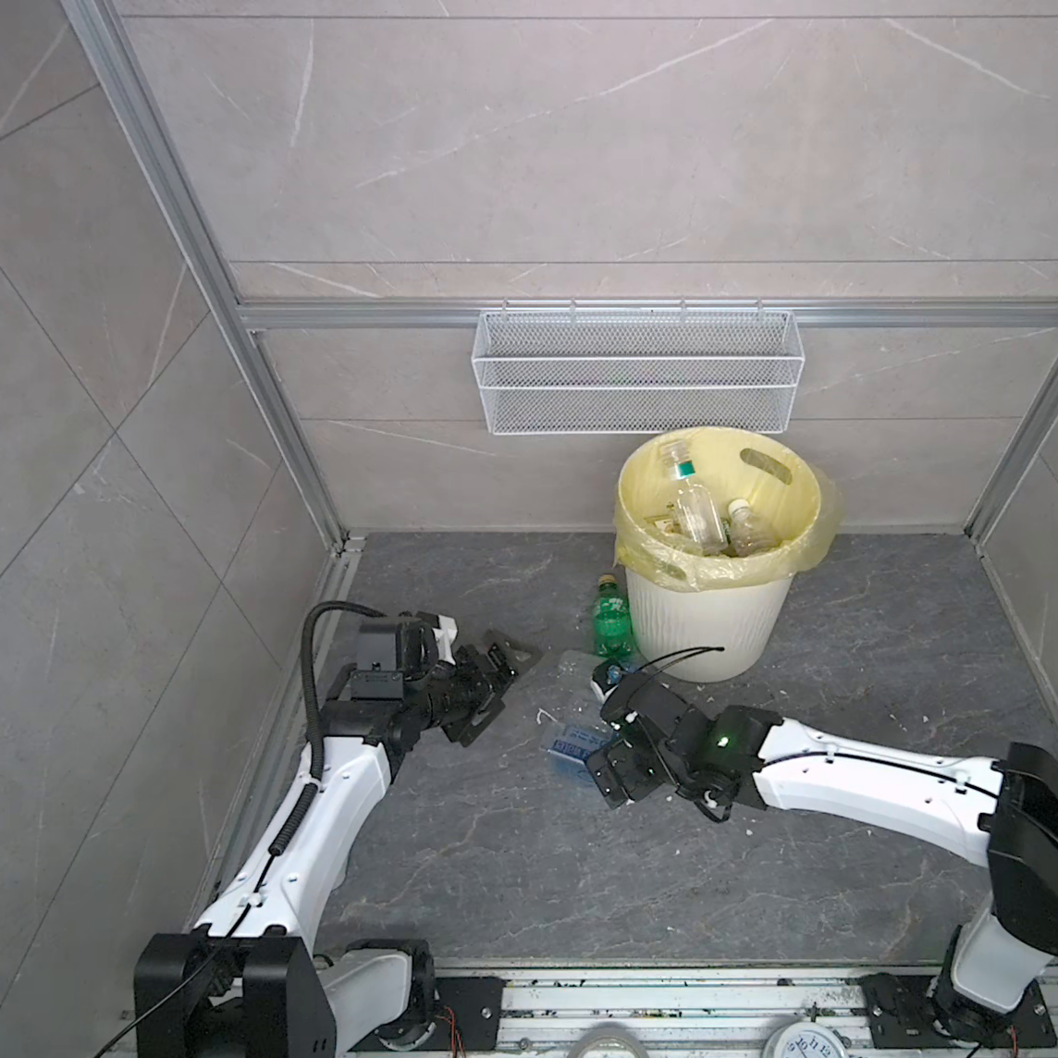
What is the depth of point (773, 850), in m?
0.871
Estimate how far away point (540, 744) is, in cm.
91.4
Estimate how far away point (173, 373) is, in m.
0.832
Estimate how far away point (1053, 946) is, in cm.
47.1
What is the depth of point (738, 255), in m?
0.894
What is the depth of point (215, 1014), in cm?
43.3
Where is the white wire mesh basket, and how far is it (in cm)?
(516, 376), 90.8 cm
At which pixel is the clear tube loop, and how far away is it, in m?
(576, 1048), 0.697 m
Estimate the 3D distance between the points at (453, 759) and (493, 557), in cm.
38.8
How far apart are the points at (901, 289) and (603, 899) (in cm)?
90.2
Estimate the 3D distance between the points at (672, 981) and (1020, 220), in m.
1.035
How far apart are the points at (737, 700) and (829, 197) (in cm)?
68.3
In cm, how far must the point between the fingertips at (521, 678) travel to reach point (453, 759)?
21.1
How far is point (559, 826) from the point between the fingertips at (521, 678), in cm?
21.7
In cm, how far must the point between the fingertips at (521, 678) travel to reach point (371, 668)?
22.3
